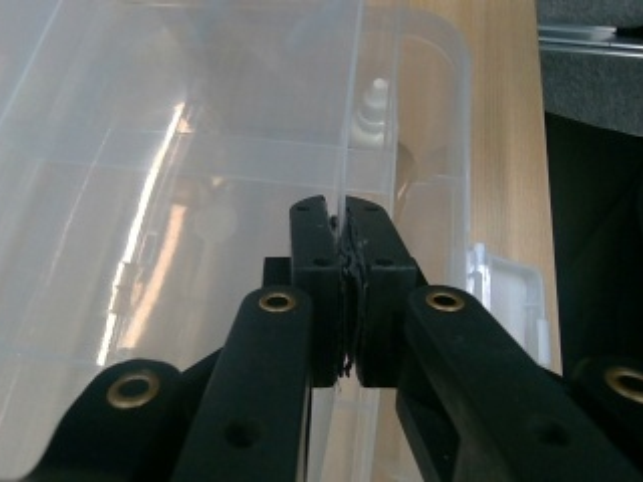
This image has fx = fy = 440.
- the spot at (406, 300)/the spot at (597, 298) farther from lens: the spot at (597, 298)
- estimated depth of the spot at (426, 412): 75 mm
- camera-to-spot at (298, 264) distance: 84 mm
- camera range to the spot at (615, 189): 361 mm
- the spot at (360, 229) depth (from camera): 96 mm
